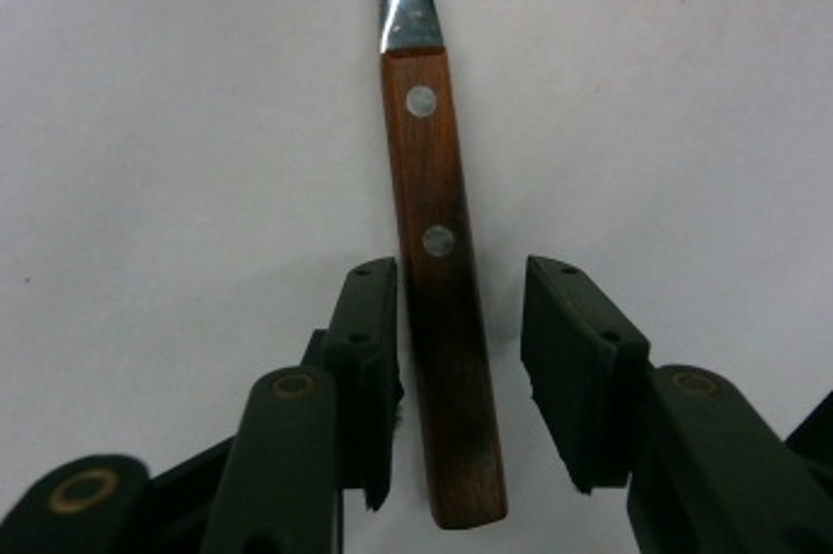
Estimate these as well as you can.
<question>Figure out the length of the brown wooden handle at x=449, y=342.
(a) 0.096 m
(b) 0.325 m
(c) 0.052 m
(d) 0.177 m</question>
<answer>a</answer>
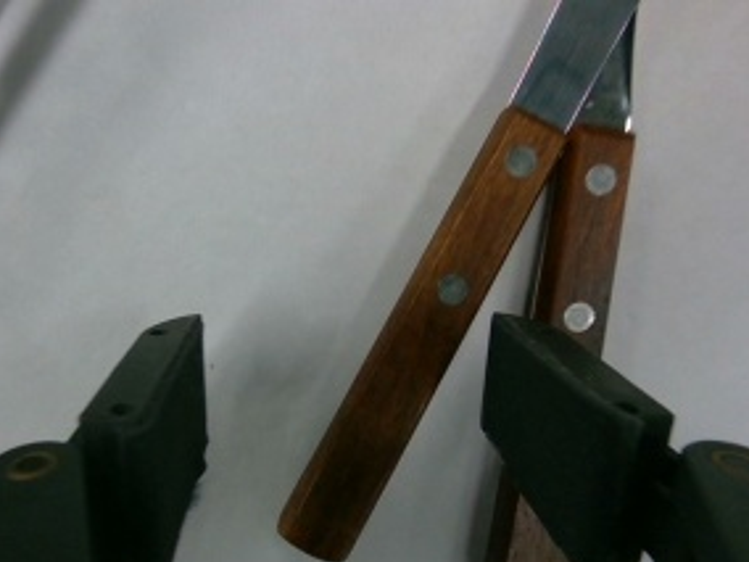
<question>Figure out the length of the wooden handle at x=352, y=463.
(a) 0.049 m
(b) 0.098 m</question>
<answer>b</answer>
